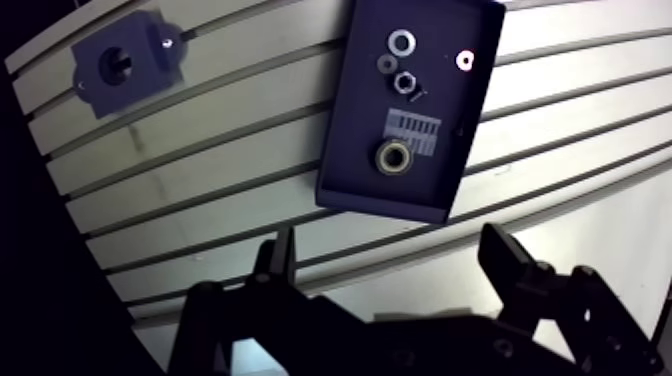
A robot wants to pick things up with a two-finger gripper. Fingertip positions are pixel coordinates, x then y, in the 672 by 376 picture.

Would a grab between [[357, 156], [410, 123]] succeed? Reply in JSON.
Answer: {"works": false, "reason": "slips"}

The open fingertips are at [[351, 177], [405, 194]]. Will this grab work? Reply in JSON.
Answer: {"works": false, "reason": "misses"}

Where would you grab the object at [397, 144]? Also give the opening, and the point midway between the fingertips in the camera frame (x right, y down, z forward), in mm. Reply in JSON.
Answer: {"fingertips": [[367, 170], [419, 138]], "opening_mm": 56, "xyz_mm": [65, -34, 340]}

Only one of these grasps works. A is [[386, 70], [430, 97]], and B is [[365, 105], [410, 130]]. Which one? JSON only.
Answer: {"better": "A", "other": "misses"}

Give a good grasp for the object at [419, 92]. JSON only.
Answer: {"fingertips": [[383, 99], [426, 70]]}

